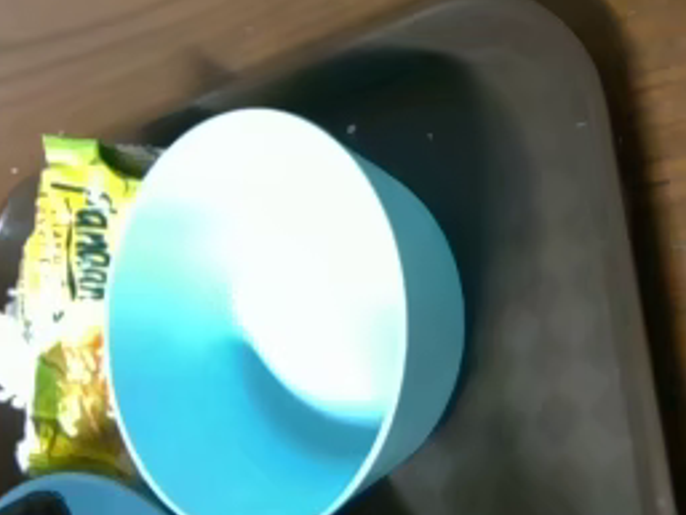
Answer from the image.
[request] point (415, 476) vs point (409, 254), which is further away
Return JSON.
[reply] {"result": "point (415, 476)"}
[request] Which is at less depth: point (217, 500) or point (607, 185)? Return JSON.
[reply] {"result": "point (607, 185)"}
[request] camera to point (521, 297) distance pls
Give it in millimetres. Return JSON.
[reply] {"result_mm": 243}
